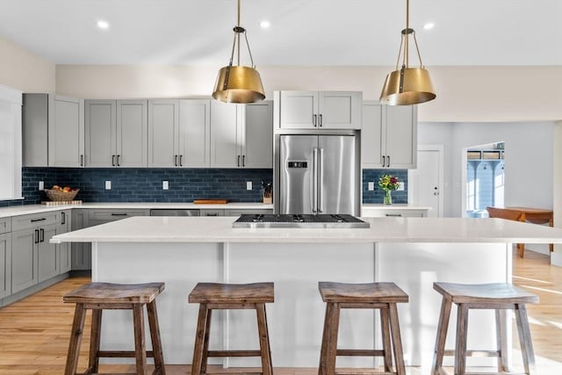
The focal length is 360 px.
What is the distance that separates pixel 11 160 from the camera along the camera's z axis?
13.6 feet

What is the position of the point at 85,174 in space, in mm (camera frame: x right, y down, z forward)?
(-2672, -180, 4945)

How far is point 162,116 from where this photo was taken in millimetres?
4598

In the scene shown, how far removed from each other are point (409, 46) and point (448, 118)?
1.29 meters

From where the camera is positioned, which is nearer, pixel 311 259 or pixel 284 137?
pixel 311 259

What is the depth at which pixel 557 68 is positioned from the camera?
478cm

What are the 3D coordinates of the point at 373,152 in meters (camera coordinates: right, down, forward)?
(1.18, -0.45, 4.62)

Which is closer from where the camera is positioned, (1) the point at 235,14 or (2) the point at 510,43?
(1) the point at 235,14

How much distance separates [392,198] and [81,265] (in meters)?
4.13

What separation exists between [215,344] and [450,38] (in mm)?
3860

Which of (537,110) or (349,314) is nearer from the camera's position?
(349,314)

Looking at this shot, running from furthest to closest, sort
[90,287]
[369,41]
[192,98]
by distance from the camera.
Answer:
[192,98]
[369,41]
[90,287]

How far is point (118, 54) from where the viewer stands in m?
4.47

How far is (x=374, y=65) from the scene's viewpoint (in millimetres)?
4844

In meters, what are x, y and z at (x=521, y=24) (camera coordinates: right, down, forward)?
(2.42, -1.65, 3.64)

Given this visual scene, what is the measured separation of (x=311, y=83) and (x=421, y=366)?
11.9 ft

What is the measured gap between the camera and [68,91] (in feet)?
15.9

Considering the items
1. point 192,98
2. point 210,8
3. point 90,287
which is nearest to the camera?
point 90,287

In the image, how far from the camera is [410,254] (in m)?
2.25

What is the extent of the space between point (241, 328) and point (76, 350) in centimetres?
90

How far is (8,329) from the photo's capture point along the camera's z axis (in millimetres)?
2900

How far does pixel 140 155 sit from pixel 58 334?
2377 millimetres

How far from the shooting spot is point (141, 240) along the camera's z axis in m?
1.95
